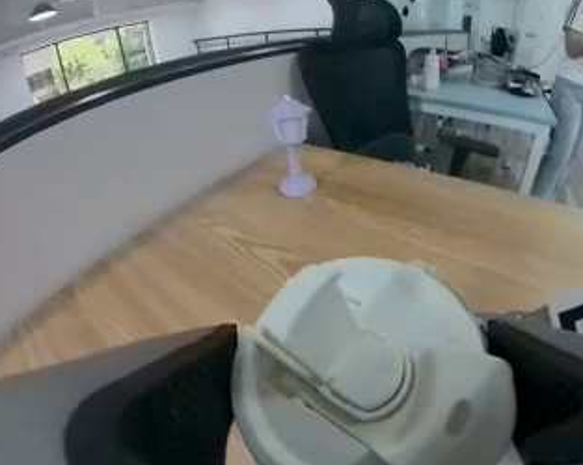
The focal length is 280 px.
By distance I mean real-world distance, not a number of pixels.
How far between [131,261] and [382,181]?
499 mm

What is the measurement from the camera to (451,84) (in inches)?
45.87

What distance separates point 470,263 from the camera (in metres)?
0.356

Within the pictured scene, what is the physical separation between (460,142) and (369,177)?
571mm

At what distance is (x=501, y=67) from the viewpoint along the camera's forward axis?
106.6 centimetres

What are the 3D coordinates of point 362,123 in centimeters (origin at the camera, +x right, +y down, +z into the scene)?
(22.7, -36.6, 87.0)

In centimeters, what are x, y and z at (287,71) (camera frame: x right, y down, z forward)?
(-2.7, -43.7, 70.1)

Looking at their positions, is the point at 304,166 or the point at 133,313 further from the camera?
the point at 304,166

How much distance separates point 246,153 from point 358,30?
52.2 centimetres

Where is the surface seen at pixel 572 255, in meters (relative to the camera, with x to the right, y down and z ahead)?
(0.438, 0.055, 0.306)

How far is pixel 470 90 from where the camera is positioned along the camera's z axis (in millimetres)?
1078

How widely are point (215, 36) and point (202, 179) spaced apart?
23.060 ft

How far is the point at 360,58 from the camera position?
78.2 centimetres

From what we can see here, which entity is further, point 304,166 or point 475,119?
point 475,119

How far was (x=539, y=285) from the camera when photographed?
29.4 cm

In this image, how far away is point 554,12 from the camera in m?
2.360

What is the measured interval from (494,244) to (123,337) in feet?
1.829

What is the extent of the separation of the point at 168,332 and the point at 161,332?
1.1 centimetres

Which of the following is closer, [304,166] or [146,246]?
[146,246]

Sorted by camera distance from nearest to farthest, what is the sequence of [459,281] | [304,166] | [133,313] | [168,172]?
[459,281]
[133,313]
[168,172]
[304,166]

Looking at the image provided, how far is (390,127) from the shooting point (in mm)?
956

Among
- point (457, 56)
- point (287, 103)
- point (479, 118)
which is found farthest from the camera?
point (457, 56)

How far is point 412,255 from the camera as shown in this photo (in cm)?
39.1
